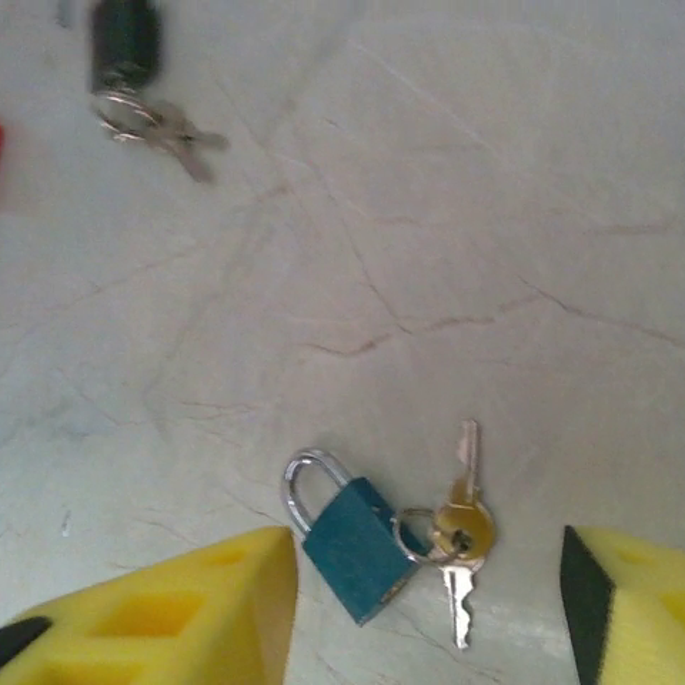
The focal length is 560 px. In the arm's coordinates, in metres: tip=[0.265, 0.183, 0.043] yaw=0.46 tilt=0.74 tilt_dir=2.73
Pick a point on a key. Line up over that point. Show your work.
Key: at (458, 597)
Going straight down, the gripper lands at: (504, 517)
Offset right in the image: about -0.012 m
Offset up in the image: about -0.019 m
Image right, in the arm's axes = (cos(yaw), sin(yaw)) = (cos(0.46), sin(0.46)) = (0.896, 0.444)
Image up, in the arm's axes = (-sin(yaw), cos(yaw)) = (-0.444, 0.896)
Move = offset right * image right + offset up * image up = -0.012 * (0.896, 0.444) + (-0.019) * (-0.444, 0.896) = (-0.002, -0.022) m
Target = tip + move = (0.265, 0.183) + (-0.002, -0.022) = (0.263, 0.161) m
Length of the move = sqrt((-0.002)^2 + (-0.022)^2) = 0.022 m
Lined up before moving (within 0.02 m)? 0.022 >= 0.02, so no
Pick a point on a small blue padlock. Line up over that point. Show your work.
Small blue padlock: at (353, 548)
Going straight down, the gripper lands at: (504, 517)
Offset right in the image: about -0.033 m
Offset up in the image: about -0.007 m
Image right, in the arm's axes = (cos(yaw), sin(yaw)) = (cos(0.46), sin(0.46)) = (0.896, 0.444)
Image up, in the arm's axes = (-sin(yaw), cos(yaw)) = (-0.444, 0.896)
Move = offset right * image right + offset up * image up = -0.033 * (0.896, 0.444) + (-0.007) * (-0.444, 0.896) = (-0.026, -0.021) m
Target = tip + move = (0.265, 0.183) + (-0.026, -0.021) = (0.239, 0.162) m
Length of the move = sqrt((-0.026)^2 + (-0.021)^2) = 0.033 m
Lined up before moving (within 0.02 m)? 0.033 >= 0.02, so no
